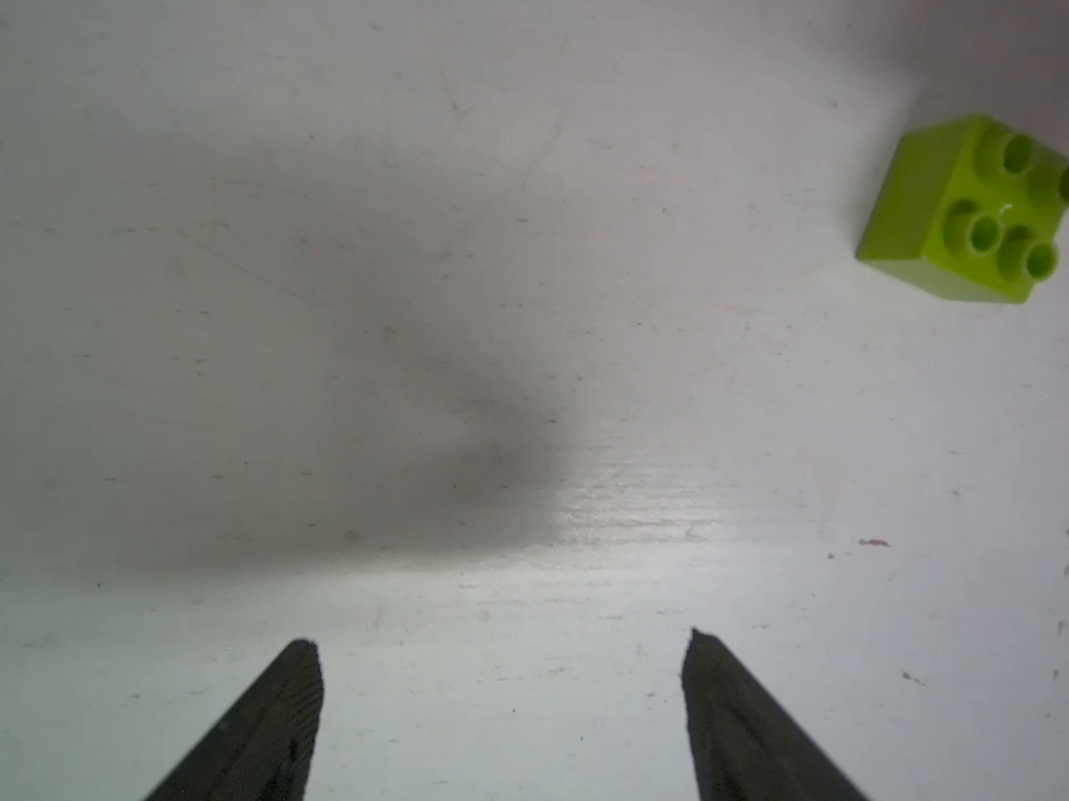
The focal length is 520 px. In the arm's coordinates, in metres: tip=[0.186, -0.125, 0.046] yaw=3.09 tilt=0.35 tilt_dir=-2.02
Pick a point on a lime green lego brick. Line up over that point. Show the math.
Lime green lego brick: at (979, 192)
Where the gripper would land: (486, 556)
Offset right in the image ≈ 0.111 m
Offset up in the image ≈ 0.083 m
Image right, in the arm's axes = (cos(yaw), sin(yaw)) = (cos(3.09), sin(3.09)) = (-0.999, 0.052)
Image up, in the arm's axes = (-sin(yaw), cos(yaw)) = (-0.052, -0.999)
Move = offset right × image right + offset up × image up = 0.111 × (-0.999, 0.052) + 0.083 × (-0.052, -0.999) = (-0.115, -0.077) m
Target = tip + move = (0.186, -0.125) + (-0.115, -0.077) = (0.071, -0.202) m
Distance to move = √((-0.115)² + (-0.077)²) = 0.138 m
Lined up to begin with (within 0.02 m)? 0.138 ≥ 0.02, so no
